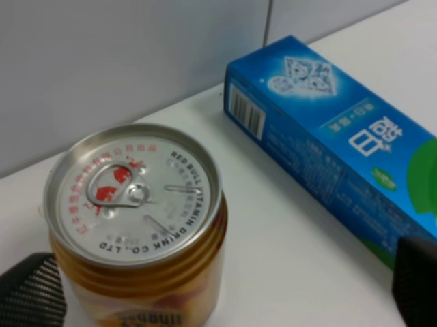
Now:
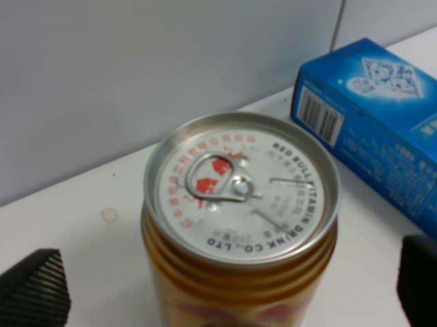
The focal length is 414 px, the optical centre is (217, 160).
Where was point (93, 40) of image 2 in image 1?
[32, 35]
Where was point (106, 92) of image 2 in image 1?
[51, 85]
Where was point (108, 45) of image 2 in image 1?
[48, 39]
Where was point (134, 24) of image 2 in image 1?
[74, 19]
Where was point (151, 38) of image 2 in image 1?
[93, 31]
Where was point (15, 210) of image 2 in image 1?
out of view
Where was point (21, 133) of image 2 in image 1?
out of view
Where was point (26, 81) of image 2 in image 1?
out of view
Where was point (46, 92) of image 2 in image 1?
out of view
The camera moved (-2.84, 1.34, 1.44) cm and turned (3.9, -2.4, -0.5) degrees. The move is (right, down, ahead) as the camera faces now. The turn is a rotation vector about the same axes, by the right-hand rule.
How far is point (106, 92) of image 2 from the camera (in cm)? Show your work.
Same point in image 1: (51, 85)
Lens distortion: small
Corrected for the turn = (51, 85) rotated by (-3.9, 2.4, 0.5) degrees = (73, 113)
Shift in x = 73 − 106 = -33 px
Pixels from centre = 73 − 217 = -144 px
Depth = (focal length × move right − pixels from centre × move ahead) ÷ shift = (414 × (-2.84) − (-144) × 1.44) ÷ (-33) = (-1175.76 − (-207.36)) ÷ (-33) = -968.4 ÷ (-33) = 29.3 cm
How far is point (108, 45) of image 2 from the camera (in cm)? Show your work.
Same point in image 1: (48, 39)
Lens distortion: small
Corrected for the turn = (48, 39) rotated by (-3.9, 2.4, 0.5) degrees = (72, 69)
Shift in x = 72 − 108 = -36 px
Pixels from centre = 72 − 217 = -145 px
Depth = (focal length × move right − pixels from centre × move ahead) ÷ shift = (414 × (-2.84) − (-145) × 1.44) ÷ (-36) = (-1175.76 − (-208.8)) ÷ (-36) = -966.96 ÷ (-36) = 26.9 cm
